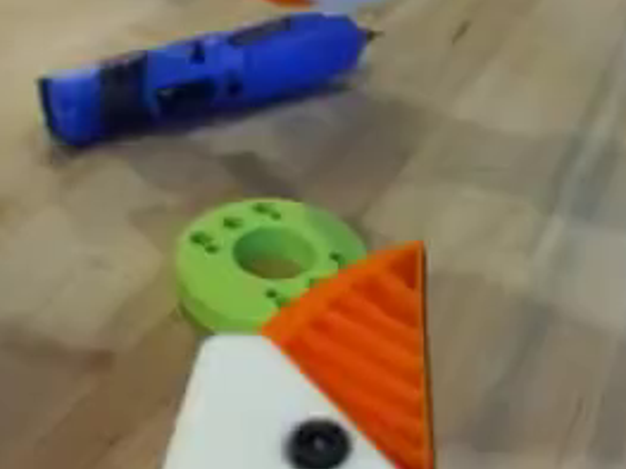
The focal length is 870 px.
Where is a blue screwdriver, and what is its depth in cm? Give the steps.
Position in the image: (213, 74)
Opposite edges: (46, 114), (370, 37)
Size in pixels = √((370 − 46)² + (114 − 37)²) = 333 px
Real size ≈ 20.6 cm
Distance = focal length × real size / size in pixels = 870 × 20.6 / 333 = 53.8 cm
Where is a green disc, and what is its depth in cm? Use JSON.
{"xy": [267, 244], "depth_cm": 42.0}
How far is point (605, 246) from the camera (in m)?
0.485
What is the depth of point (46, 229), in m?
0.419
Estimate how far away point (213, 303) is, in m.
0.372
